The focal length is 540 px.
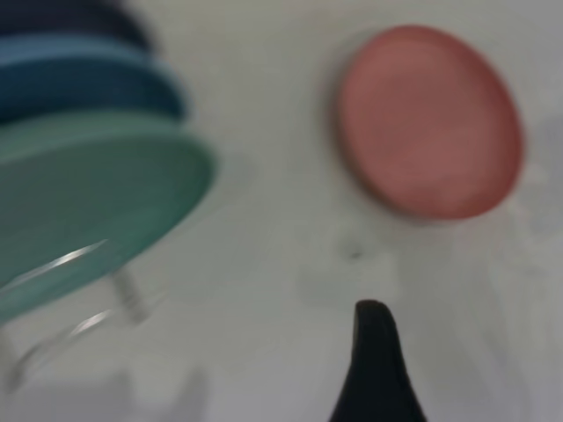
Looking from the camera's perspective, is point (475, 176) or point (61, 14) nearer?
point (61, 14)

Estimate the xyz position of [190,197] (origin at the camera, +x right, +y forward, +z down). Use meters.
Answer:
(-0.061, 0.336, -0.013)

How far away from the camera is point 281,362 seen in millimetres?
411

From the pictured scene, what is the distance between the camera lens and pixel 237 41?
0.481m

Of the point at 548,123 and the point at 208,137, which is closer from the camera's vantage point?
the point at 208,137

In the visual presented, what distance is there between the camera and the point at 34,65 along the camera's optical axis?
8.58 inches

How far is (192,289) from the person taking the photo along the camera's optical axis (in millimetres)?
402

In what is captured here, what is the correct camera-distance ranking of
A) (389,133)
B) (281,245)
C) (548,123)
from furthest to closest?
(548,123), (389,133), (281,245)

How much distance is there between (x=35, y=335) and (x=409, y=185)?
32.6 cm

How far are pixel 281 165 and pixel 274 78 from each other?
84 millimetres

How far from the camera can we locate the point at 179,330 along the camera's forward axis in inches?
15.38

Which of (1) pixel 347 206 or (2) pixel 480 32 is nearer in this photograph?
(1) pixel 347 206

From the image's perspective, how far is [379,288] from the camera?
460mm

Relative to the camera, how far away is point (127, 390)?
367 mm

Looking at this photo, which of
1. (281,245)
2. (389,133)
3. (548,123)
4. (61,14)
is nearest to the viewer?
(61,14)

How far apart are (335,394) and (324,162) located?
195mm

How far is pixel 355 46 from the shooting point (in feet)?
1.735

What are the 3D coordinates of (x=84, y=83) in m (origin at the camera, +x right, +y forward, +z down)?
(-0.092, 0.245, -0.061)

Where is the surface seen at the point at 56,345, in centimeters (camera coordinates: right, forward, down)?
(-15.2, 35.9, 8.4)

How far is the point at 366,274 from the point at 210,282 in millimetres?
135

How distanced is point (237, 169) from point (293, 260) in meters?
0.088

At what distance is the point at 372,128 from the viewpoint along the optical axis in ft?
1.633

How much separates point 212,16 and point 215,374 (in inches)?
12.02
